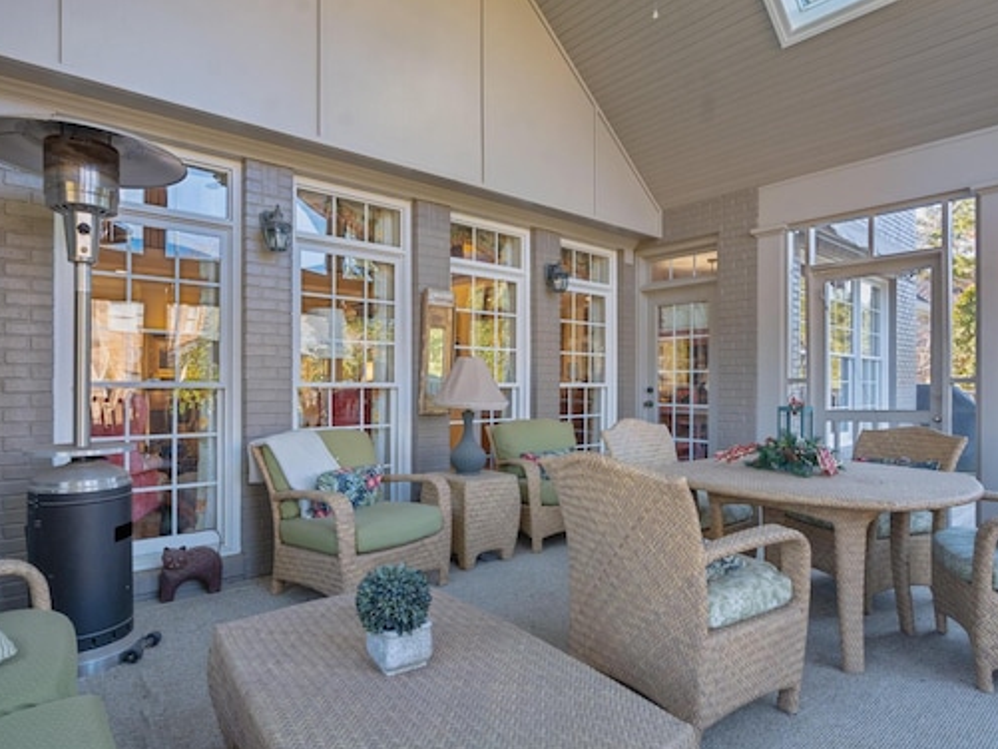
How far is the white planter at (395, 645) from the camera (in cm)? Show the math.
Edge pixels: (366, 651), (433, 640)
Physical size ≈ 18.0 cm
Apparent size = √((433 − 366)² + (651 − 640)²) = 68 px
Focal length ≈ 600 px
Depth = focal length × physical size / apparent size = 600 × 18.0 / 68 = 158.8 cm
